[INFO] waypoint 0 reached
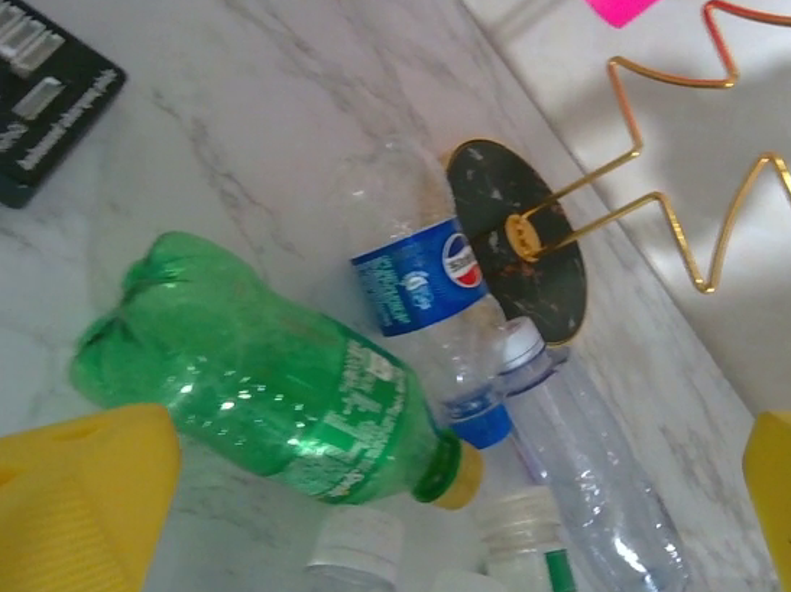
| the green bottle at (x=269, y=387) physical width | 0.056 metres |
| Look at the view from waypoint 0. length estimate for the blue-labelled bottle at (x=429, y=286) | 0.153 metres |
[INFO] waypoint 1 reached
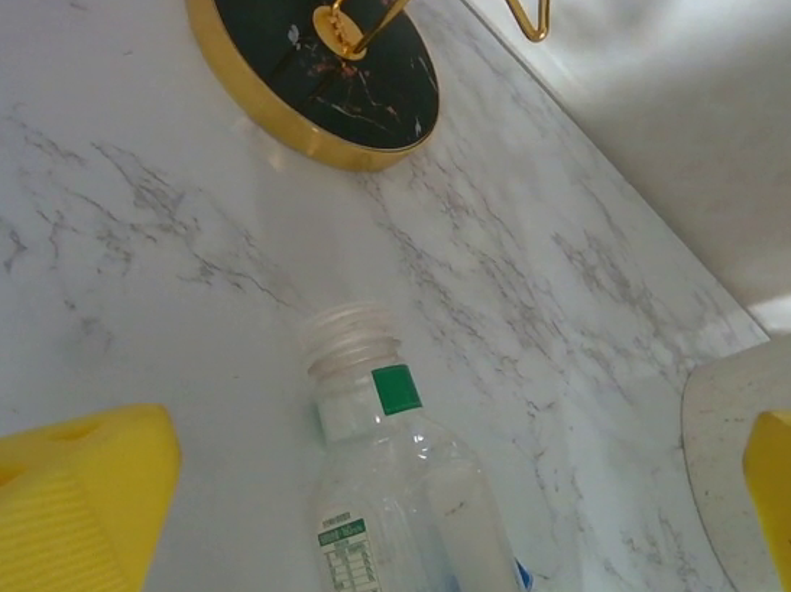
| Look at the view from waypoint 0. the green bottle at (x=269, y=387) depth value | 0.176 metres |
